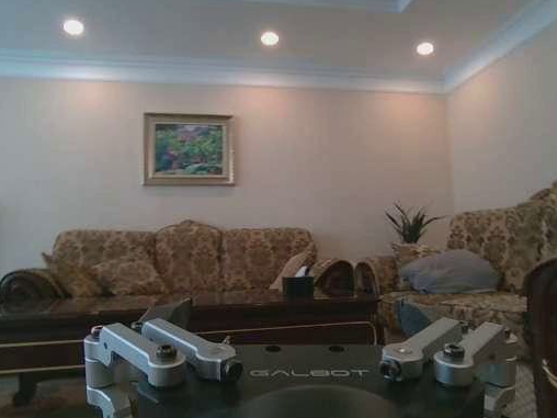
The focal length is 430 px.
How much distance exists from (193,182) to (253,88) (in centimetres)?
100.7

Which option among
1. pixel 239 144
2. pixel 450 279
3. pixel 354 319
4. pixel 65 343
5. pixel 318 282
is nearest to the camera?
pixel 65 343

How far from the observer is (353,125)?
394.0 cm

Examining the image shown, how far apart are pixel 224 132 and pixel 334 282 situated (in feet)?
5.420

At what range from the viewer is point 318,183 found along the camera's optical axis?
3.792 m

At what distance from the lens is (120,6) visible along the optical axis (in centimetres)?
287.4

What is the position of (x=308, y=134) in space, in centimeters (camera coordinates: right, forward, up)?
(26.9, 383.8, 66.7)

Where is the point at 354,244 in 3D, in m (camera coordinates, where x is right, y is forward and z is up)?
(0.668, 3.778, -0.308)

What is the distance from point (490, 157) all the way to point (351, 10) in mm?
1673

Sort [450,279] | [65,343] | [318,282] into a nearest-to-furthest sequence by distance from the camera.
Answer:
[65,343] < [450,279] < [318,282]

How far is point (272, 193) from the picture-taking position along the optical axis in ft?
12.130

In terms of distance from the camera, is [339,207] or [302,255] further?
[339,207]

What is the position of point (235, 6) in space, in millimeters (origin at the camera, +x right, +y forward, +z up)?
(-298, 2929, 1396)

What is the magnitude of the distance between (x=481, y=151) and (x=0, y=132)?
12.943ft

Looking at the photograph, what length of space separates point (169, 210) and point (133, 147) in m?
0.597

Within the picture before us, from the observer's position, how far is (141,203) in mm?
3464

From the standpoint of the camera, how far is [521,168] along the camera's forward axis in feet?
10.658

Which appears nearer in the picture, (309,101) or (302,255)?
(302,255)

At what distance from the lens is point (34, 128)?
3369mm

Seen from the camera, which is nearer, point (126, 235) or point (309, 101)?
point (126, 235)

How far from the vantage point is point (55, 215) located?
3.315m

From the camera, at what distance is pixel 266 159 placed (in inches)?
146.72

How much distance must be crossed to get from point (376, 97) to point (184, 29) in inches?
72.90
